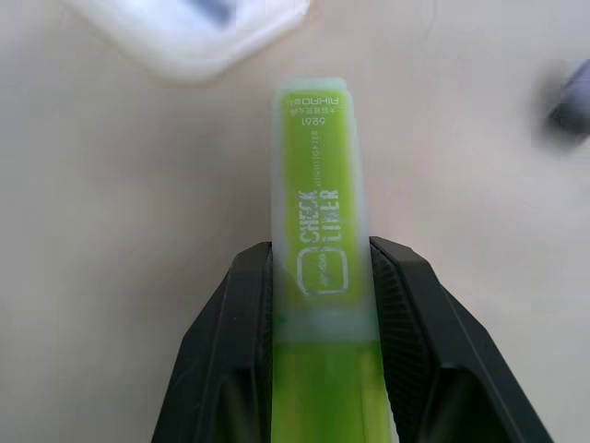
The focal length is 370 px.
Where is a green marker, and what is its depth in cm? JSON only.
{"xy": [328, 387], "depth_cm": 7.5}
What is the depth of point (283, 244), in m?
0.086
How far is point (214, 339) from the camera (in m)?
0.061
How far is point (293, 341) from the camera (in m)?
0.078
